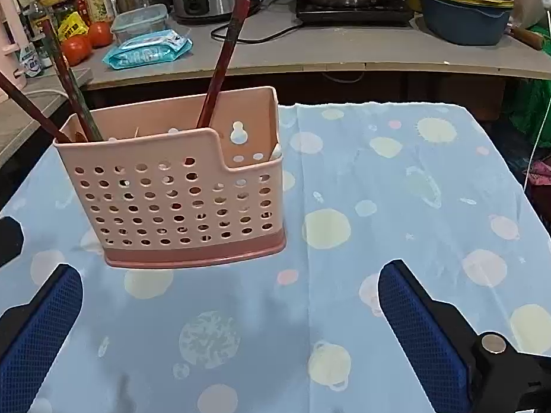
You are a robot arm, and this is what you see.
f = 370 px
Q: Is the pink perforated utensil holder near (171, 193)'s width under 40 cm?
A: Yes.
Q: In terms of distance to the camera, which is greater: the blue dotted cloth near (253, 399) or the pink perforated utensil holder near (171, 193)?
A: Between the blue dotted cloth near (253, 399) and the pink perforated utensil holder near (171, 193), the greater distance from the camera belongs to the pink perforated utensil holder.
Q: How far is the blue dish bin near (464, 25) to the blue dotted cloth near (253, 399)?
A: The distance separating the blue dish bin near (464, 25) and the blue dotted cloth near (253, 399) is roughly 76.2 cm.
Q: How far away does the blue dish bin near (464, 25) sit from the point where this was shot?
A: From where the picture was taken, the blue dish bin near (464, 25) is about 61.2 cm away.
